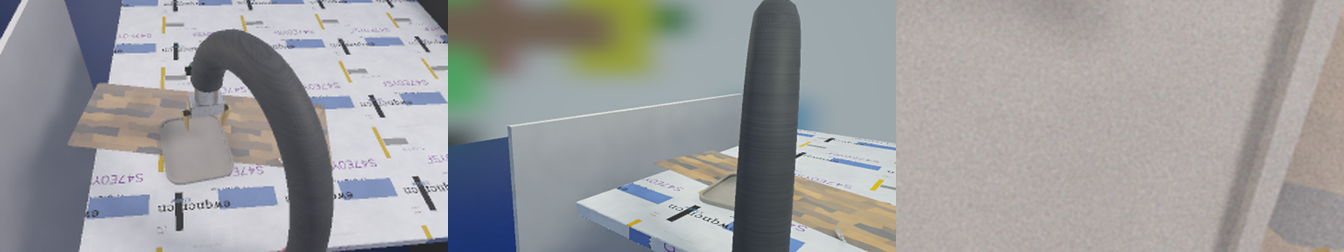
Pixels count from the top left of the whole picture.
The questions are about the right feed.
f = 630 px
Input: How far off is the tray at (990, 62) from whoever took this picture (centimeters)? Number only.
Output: 16.8
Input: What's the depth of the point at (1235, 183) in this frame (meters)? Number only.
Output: 0.203
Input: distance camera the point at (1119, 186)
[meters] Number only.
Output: 0.201
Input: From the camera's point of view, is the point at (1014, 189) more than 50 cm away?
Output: no
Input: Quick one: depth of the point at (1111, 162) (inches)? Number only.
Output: 7.6
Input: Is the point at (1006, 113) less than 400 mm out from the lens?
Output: yes
